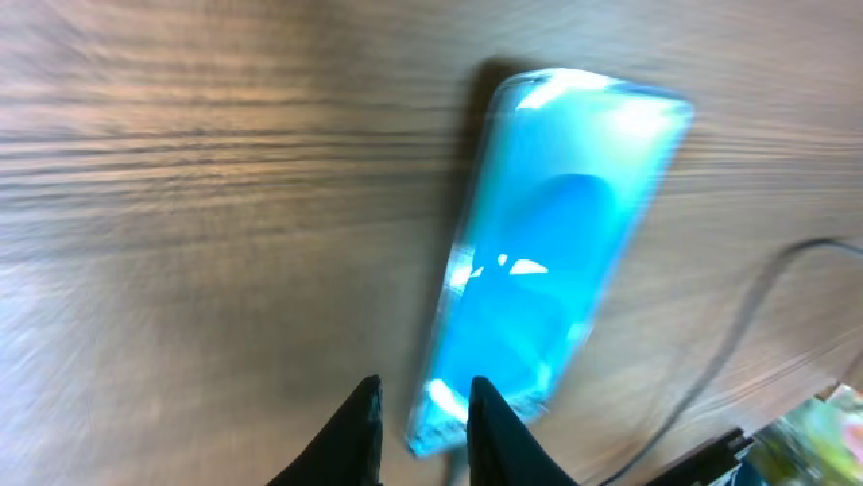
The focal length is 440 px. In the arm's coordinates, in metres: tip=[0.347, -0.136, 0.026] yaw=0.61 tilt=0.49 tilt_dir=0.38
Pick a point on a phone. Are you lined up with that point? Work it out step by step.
Phone: pixel (585, 128)
Where the gripper would land: (366, 298)
Error right in the image ≈ 0.062 m
Error up in the image ≈ 0.043 m
Image right, in the arm's axes = (cos(yaw), sin(yaw)) = (cos(0.61), sin(0.61)) = (0.820, 0.573)
Image up, in the arm's axes = (-sin(yaw), cos(yaw)) = (-0.573, 0.820)
Move = error right × image right + error up × image up = 0.062 × (0.820, 0.573) + 0.043 × (-0.573, 0.820) = (0.026, 0.071) m
Goal = tip + move = (0.347, -0.136) + (0.026, 0.071) = (0.373, -0.065) m
Distance to move = √(0.026² + 0.071²) = 0.076 m
Lined up (within 0.02 m)? 0.076 ≥ 0.02, so no
